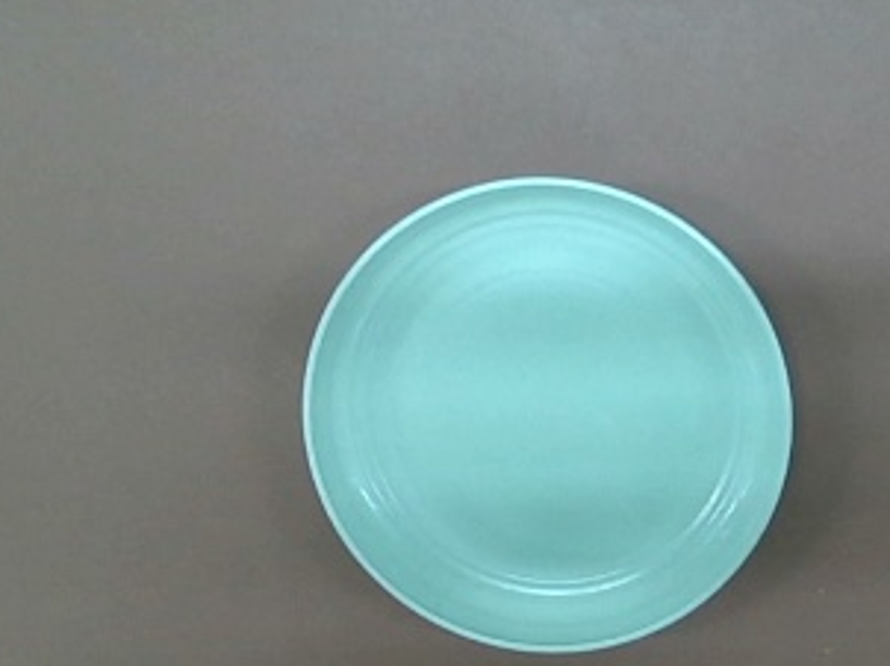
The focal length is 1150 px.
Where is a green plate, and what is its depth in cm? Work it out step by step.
Pixel: (546, 405)
Opposite edges: (305, 415), (791, 415)
Apparent size = 791 - 305 = 486 px
Physical size ≈ 19.7 cm
Depth = focal length * physical size / apparent size = 1150 * 19.7 / 486 = 46.6 cm
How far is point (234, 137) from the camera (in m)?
0.464
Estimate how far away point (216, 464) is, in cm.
50.0
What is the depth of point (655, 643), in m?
0.508
